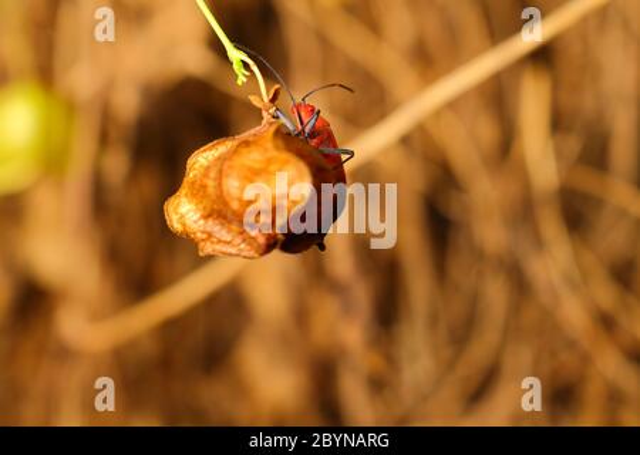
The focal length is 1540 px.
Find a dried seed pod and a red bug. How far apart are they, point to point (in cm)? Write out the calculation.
Dried seed pod: pixel (229, 182), depth ≈ 14.5 cm
Red bug: pixel (309, 120), depth ≈ 14.6 cm
Gap across the image ≈ 1.0 cm
Depth gap = 14.6 - 14.5 = 0.1 cm
Distance = √(gap across the image² + depth gap²) = √(1.0² + 0.1²) = 1.0 cm
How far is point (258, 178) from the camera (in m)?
0.144
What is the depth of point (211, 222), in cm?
14.6
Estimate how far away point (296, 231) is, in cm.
14.3
